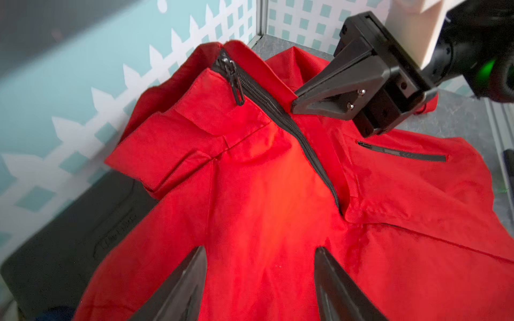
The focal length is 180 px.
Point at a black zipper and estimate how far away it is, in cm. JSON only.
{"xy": [429, 157], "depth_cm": 38.3}
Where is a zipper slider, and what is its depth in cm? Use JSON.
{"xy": [227, 64], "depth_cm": 13.5}
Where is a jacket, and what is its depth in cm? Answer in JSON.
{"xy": [268, 184], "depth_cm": 18.8}
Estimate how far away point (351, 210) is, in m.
0.313
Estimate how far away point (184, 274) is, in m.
0.073
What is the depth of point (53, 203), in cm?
27.3
